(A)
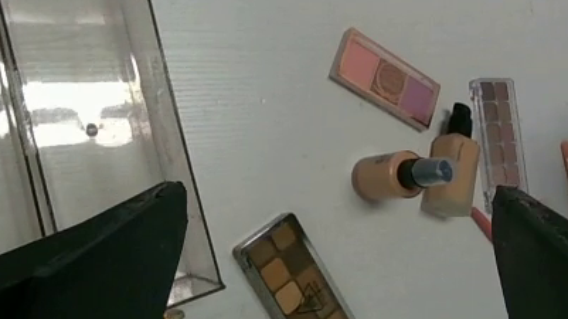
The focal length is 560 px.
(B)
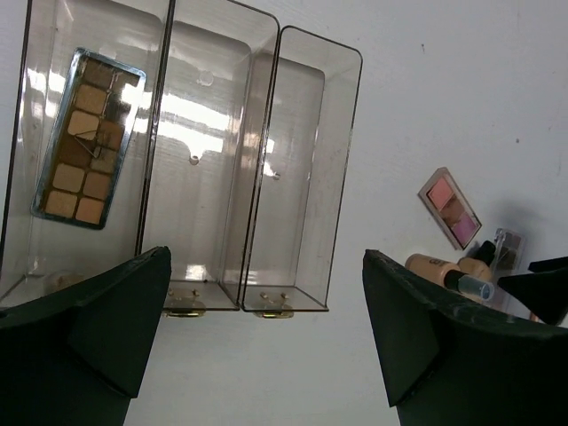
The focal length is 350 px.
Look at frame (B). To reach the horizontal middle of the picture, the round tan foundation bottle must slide left.
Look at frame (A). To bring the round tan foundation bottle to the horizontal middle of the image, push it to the left.
